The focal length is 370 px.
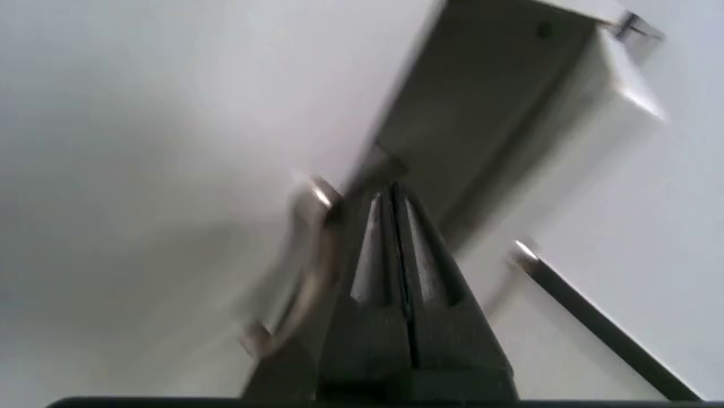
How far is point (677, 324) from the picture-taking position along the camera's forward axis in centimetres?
78.7

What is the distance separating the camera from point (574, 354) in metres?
0.81

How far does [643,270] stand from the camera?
0.81m

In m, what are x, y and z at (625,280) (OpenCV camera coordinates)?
(0.591, 0.162, 0.804)

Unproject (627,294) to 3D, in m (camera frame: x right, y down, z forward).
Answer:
(0.600, 0.193, 0.809)

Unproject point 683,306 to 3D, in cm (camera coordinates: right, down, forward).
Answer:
(70.6, 21.5, 78.4)

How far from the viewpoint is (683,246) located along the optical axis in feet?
2.53

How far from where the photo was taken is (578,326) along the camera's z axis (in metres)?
0.80

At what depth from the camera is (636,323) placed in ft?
2.69

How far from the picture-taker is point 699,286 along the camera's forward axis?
77.3cm

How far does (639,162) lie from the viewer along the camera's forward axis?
722 millimetres

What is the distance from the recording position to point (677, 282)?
79.2cm
